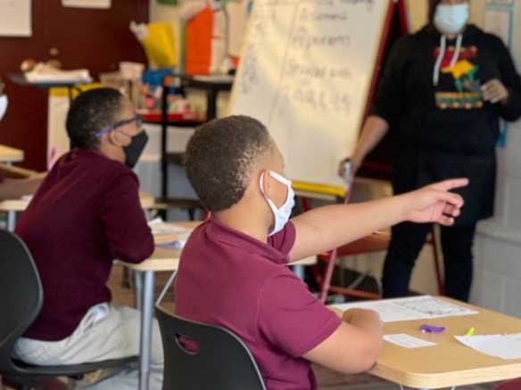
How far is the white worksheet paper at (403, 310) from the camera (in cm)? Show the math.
Edge pixels: (331, 305), (475, 312)
Actual size ≈ 33.2 cm
Size in pixels = sqrt((475 - 331)^2 + (312 - 305)^2) = 144 px
Focal length ≈ 1290 px
Distance = focal length * actual size / size in pixels = 1290 * 33.2 / 144 = 297.4 cm
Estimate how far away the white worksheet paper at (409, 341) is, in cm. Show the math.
Edge pixels: (385, 335), (430, 346)
Actual size ≈ 9.5 cm
Size in pixels = sqrt((430 - 385)^2 + (346 - 335)^2) = 46 px
Distance = focal length * actual size / size in pixels = 1290 * 9.5 / 46 = 266.4 cm
